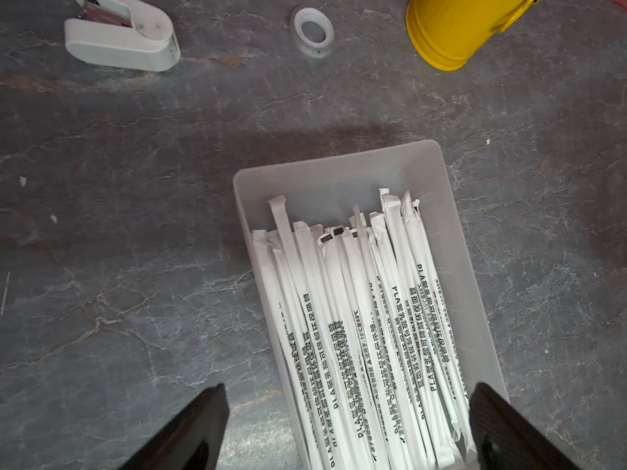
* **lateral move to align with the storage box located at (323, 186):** Left 2.1 centimeters.
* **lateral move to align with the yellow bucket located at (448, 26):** Right 10.6 centimeters.
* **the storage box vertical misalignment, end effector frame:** Up 1.8 centimeters.
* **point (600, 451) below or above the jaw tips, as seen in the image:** Below.
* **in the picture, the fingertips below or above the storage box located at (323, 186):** Below.
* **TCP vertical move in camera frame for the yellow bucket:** Up.
